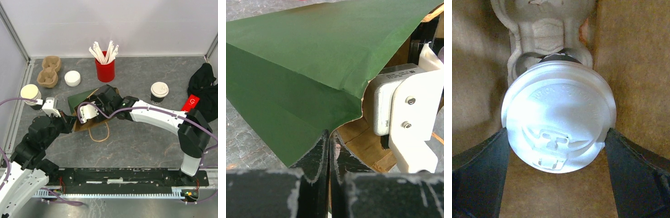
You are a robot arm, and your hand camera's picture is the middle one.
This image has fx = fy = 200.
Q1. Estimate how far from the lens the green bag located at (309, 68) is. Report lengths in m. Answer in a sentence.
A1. The depth is 0.131 metres.

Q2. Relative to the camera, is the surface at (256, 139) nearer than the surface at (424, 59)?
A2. no

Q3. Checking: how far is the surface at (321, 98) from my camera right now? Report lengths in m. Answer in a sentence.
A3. It's 0.125 metres away.

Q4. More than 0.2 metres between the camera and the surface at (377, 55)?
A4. no

